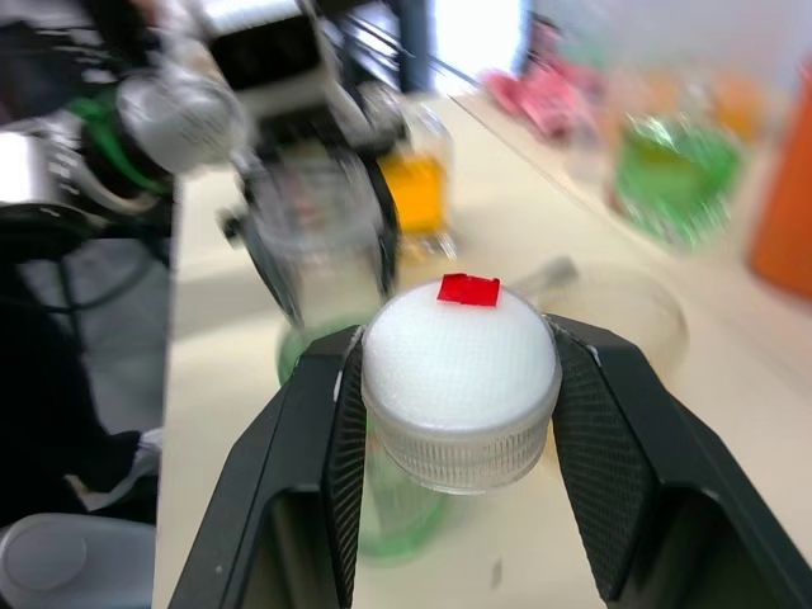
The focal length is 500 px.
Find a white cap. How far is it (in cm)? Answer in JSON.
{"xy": [459, 382], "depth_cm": 8.4}
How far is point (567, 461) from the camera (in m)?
0.083
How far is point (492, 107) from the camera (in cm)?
69.3
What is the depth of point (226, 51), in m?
0.190
